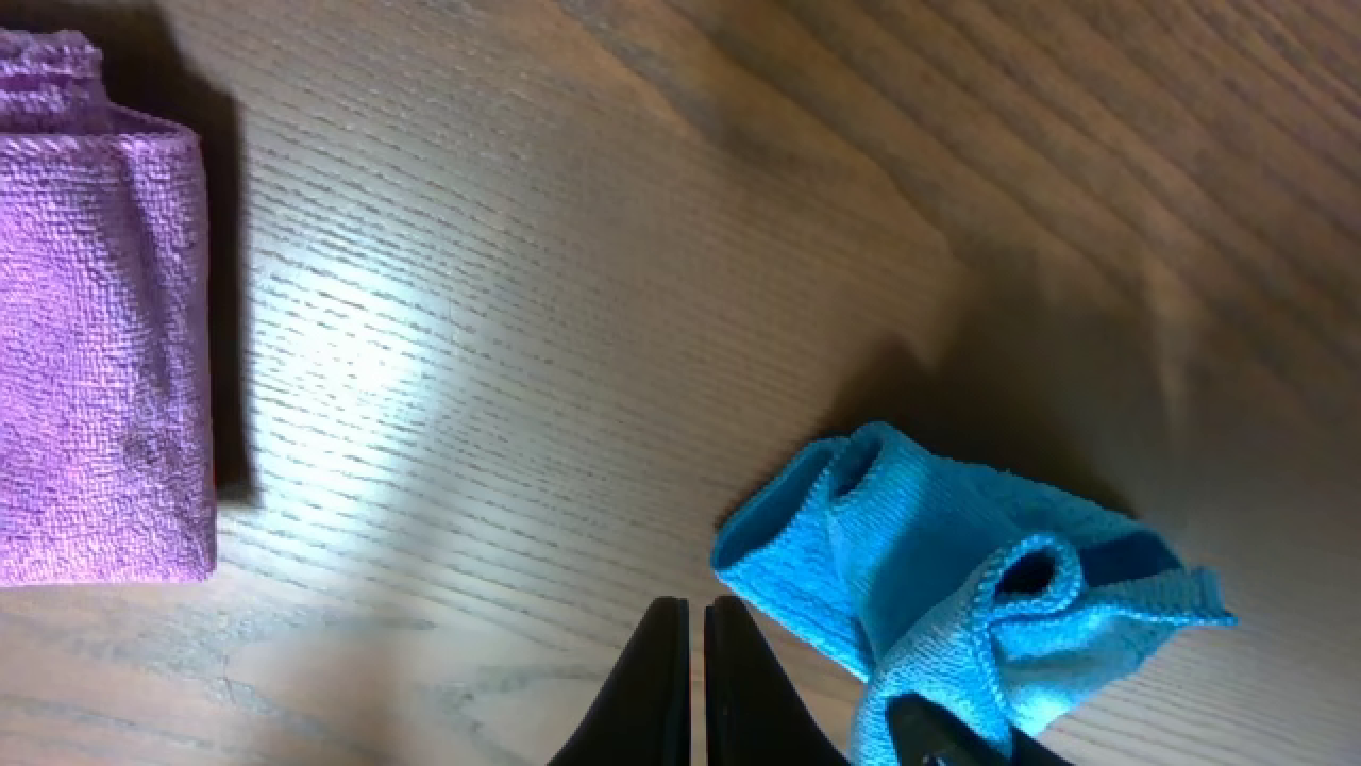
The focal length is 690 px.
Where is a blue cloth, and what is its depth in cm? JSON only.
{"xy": [981, 592], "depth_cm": 16.9}
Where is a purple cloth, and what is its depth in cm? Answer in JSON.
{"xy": [107, 428], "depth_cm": 15.9}
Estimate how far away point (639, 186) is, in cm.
18.7
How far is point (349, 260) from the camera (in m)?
0.184
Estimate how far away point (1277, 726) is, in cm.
33.4
